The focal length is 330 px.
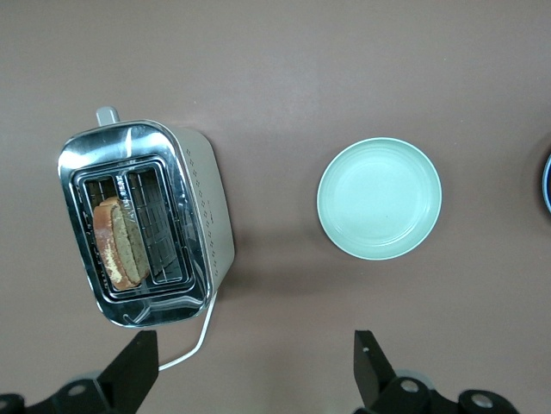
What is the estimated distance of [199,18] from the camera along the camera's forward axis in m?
0.515

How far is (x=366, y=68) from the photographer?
52.0cm

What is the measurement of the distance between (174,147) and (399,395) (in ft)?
1.119

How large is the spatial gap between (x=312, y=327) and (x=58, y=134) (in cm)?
55.0

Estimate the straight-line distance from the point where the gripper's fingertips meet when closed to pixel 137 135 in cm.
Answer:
29.3

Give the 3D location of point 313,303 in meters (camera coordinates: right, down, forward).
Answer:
(0.063, 0.164, 0.592)

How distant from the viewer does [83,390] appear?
0.103 meters

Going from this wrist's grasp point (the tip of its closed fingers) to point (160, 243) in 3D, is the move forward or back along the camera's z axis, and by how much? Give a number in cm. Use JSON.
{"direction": "forward", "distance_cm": 25.3}

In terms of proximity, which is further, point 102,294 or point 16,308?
point 16,308

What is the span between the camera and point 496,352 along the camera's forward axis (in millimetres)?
596

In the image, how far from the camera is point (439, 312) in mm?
587

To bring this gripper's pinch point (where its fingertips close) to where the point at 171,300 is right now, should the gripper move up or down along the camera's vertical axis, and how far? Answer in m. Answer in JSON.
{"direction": "down", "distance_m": 0.047}

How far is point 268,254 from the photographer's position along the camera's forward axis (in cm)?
57.9

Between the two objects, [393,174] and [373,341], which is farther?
[393,174]

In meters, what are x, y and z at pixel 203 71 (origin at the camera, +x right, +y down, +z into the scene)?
(-0.119, -0.222, 0.529)

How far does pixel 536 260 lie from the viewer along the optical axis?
56.4cm

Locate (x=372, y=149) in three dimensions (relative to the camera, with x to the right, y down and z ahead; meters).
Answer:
(0.150, -0.097, 0.533)

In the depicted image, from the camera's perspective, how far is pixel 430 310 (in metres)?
0.587

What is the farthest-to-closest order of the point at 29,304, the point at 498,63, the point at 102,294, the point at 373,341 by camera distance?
the point at 29,304, the point at 498,63, the point at 102,294, the point at 373,341

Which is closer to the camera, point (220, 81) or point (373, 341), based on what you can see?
point (373, 341)

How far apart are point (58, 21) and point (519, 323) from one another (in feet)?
3.034

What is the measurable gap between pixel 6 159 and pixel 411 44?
69.6 centimetres

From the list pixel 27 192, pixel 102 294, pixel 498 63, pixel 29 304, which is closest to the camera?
pixel 102 294

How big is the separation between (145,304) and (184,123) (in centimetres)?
29.2

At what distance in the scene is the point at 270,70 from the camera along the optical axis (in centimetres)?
52.5

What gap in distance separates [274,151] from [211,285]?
0.246m

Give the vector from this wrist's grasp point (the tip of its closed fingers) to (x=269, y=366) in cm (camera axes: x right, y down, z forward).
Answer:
(-0.5, 22.6, 45.2)
